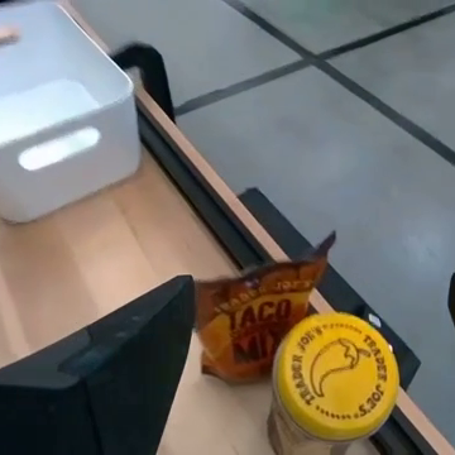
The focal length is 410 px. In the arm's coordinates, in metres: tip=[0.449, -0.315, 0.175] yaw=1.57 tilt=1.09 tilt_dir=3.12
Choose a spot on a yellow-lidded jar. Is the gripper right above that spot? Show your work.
Yellow-lidded jar: at (335, 370)
Going straight down, the gripper lands at: (298, 382)
Error right in the picture ≈ 0.014 m
Error up in the picture ≈ 0.004 m
Picture right, in the arm's axes = (cos(yaw), sin(yaw)) = (cos(1.57), sin(1.57)) = (0.001, 1.000)
Picture up, in the arm's axes = (-sin(yaw), cos(yaw)) = (-1.000, 0.001)
Move = error right · picture right + error up · picture up = 0.014 · (0.001, 1.000) + 0.004 · (-1.000, 0.001) = (-0.004, 0.014) m
Target = tip + move = (0.449, -0.315) + (-0.004, 0.014) = (0.445, -0.301) m
Distance to move = √((-0.004)² + 0.014²) = 0.015 m
Lined up (within 0.02 m)? 0.015 < 0.02, so yes
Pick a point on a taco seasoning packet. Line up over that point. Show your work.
Taco seasoning packet: at (253, 315)
Going straight down, the gripper lands at: (298, 382)
Error right in the picture ≈ -0.019 m
Error up in the picture ≈ 0.043 m
Picture right, in the arm's axes = (cos(yaw), sin(yaw)) = (cos(1.57), sin(1.57)) = (0.001, 1.000)
Picture up, in the arm's axes = (-sin(yaw), cos(yaw)) = (-1.000, 0.001)
Move = error right · picture right + error up · picture up = -0.019 · (0.001, 1.000) + 0.043 · (-1.000, 0.001) = (-0.043, -0.019) m
Target = tip + move = (0.449, -0.315) + (-0.043, -0.019) = (0.406, -0.334) m
Distance to move = √((-0.043)² + (-0.019)²) = 0.047 m
Lined up before the move (within 0.02 m)? 0.047 ≥ 0.02, so no
